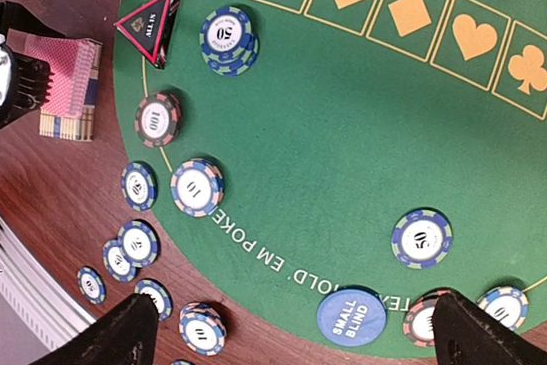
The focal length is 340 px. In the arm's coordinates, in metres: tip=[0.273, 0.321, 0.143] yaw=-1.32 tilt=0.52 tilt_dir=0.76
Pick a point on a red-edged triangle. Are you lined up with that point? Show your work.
Red-edged triangle: pixel (148, 26)
Where the gripper would land: (348, 228)
Offset right in the picture: about -0.147 m
Offset up in the picture: about 0.151 m
Picture right, in the arm's axes = (cos(yaw), sin(yaw)) = (cos(-1.32), sin(-1.32)) = (0.248, -0.969)
Picture up, in the arm's axes = (-sin(yaw), cos(yaw)) = (0.969, 0.248)
Move = offset right * picture right + offset up * picture up = -0.147 * (0.248, -0.969) + 0.151 * (0.969, 0.248) = (0.110, 0.180) m
Goal = tip + move = (0.273, 0.321) + (0.110, 0.180) = (0.383, 0.501) m
Distance to move = sqrt(0.110^2 + 0.180^2) = 0.211 m
Lined up (within 0.02 m)? 0.211 >= 0.02, so no
